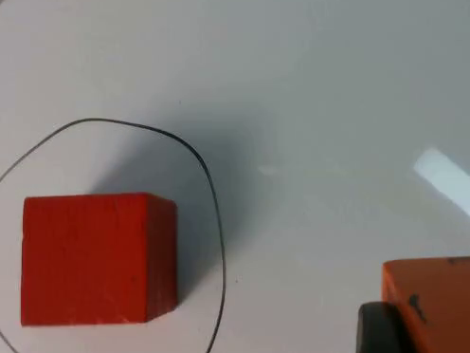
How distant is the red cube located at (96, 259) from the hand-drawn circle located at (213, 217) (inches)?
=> Estimated: 2.9 inches.
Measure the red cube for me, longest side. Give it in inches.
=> It comes to about 2.7 inches.
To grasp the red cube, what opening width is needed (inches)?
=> Around 1.9 inches, I'd say.
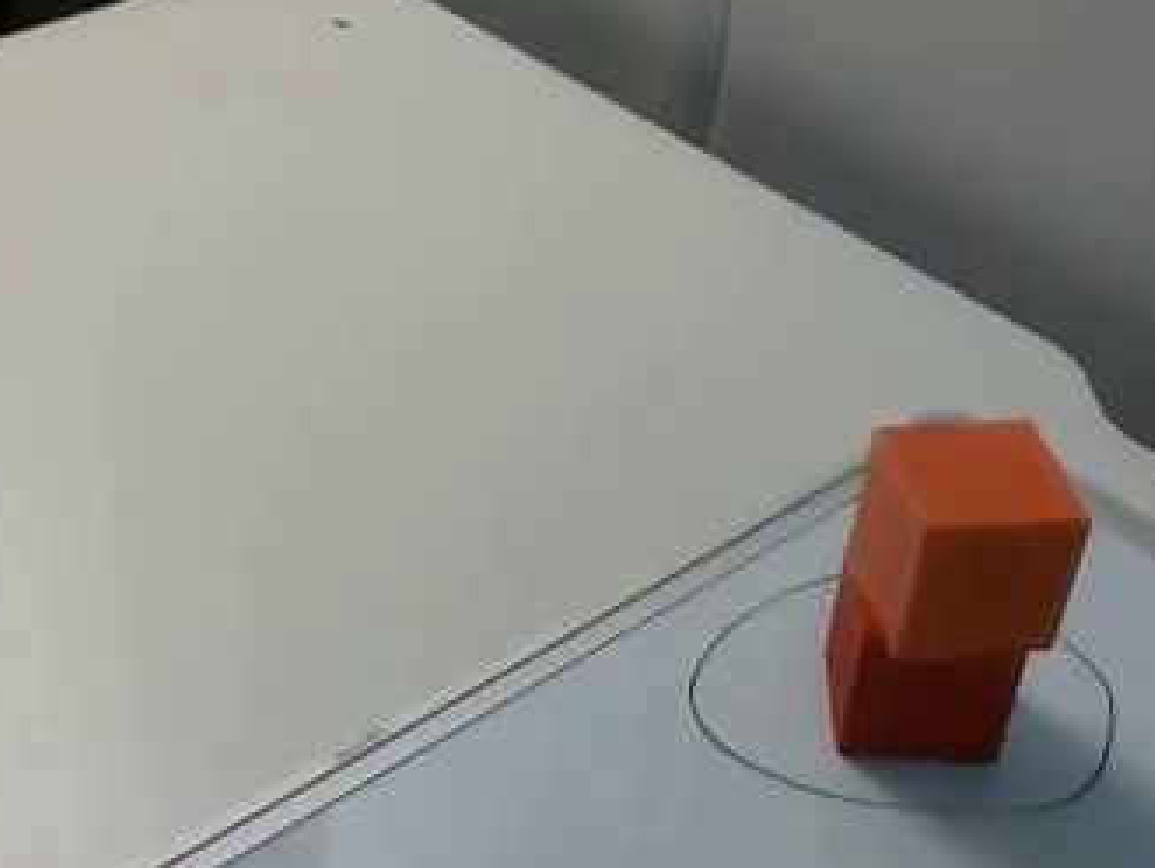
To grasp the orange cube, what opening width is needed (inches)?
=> Around 2.8 inches, I'd say.
